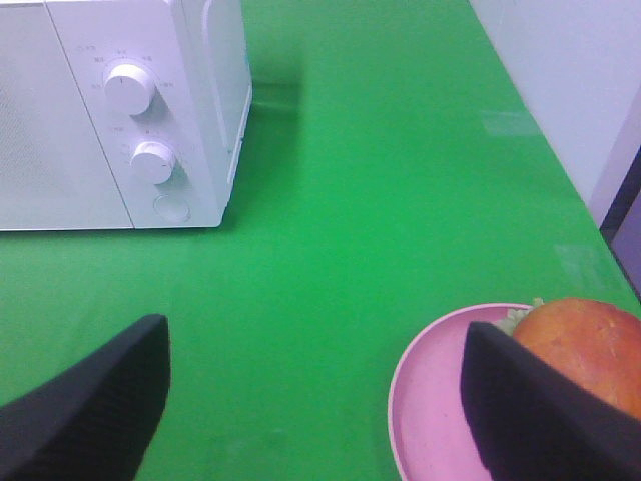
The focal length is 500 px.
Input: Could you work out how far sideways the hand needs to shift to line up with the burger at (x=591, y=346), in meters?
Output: It comes to 0.171 m right.
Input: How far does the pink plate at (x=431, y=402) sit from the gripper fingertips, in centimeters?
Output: It's 30.5 cm.
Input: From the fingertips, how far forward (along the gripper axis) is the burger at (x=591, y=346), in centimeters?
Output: Around 16.1 cm to go.
